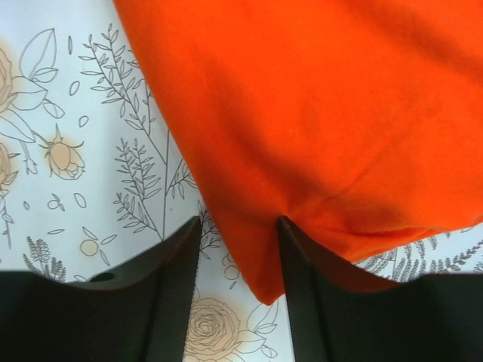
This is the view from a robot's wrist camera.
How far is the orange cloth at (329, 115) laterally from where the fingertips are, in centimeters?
For the orange cloth at (329, 115): 4.2 centimeters right.
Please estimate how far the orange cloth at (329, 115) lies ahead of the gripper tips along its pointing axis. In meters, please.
Roughly 0.033 meters ahead of the tips.
